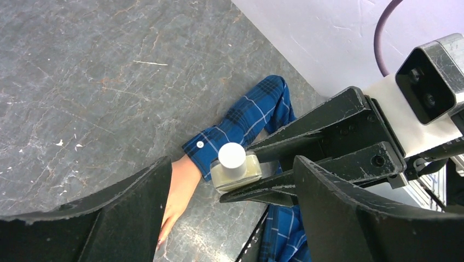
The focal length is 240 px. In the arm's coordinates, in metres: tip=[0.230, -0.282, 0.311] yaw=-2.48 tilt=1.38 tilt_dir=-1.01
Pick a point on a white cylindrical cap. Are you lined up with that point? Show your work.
White cylindrical cap: at (232, 154)
Spot straight below the gripper: (232, 161)
Offset right in the picture ≈ -0.006 m
Offset up in the picture ≈ -0.001 m
Picture right, in the arm's axes = (cos(yaw), sin(yaw)) = (cos(-2.48), sin(-2.48)) = (-0.789, -0.614)
Picture up, in the arm's axes = (-sin(yaw), cos(yaw)) = (0.614, -0.789)
Move = offset right × picture right + offset up × picture up = -0.006 × (-0.789, -0.614) + (-0.001) × (0.614, -0.789) = (0.004, 0.004) m
Target = tip + move = (0.230, -0.282) + (0.004, 0.004) = (0.234, -0.278) m
Distance to move = √(0.004² + 0.004²) = 0.006 m
Lined up (within 0.02 m)? 0.006 < 0.02, so yes
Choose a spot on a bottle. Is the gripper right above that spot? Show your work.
Bottle: at (236, 167)
Spot straight below the gripper: (232, 161)
Offset right in the picture ≈ -0.003 m
Offset up in the picture ≈ -0.008 m
Picture right, in the arm's axes = (cos(yaw), sin(yaw)) = (cos(-2.48), sin(-2.48)) = (-0.789, -0.614)
Picture up, in the arm's axes = (-sin(yaw), cos(yaw)) = (0.614, -0.789)
Move = offset right × picture right + offset up × picture up = -0.003 × (-0.789, -0.614) + (-0.008) × (0.614, -0.789) = (-0.003, 0.008) m
Target = tip + move = (0.230, -0.282) + (-0.003, 0.008) = (0.227, -0.274) m
Distance to move = √((-0.003)² + 0.008²) = 0.009 m
Lined up (within 0.02 m)? 0.009 < 0.02, so yes
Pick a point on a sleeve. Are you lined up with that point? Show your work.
Sleeve: at (261, 111)
Spot straight below the gripper: (232, 161)
Offset right in the picture ≈ 0.198 m
Offset up in the picture ≈ 0.232 m
Picture right, in the arm's axes = (cos(yaw), sin(yaw)) = (cos(-2.48), sin(-2.48)) = (-0.789, -0.614)
Picture up, in the arm's axes = (-sin(yaw), cos(yaw)) = (0.614, -0.789)
Move = offset right × picture right + offset up × picture up = 0.198 × (-0.789, -0.614) + 0.232 × (0.614, -0.789) = (-0.014, -0.305) m
Target = tip + move = (0.230, -0.282) + (-0.014, -0.305) = (0.216, -0.587) m
Distance to move = √((-0.014)² + (-0.305)²) = 0.305 m
Lined up (within 0.02 m)? 0.305 ≥ 0.02, so no
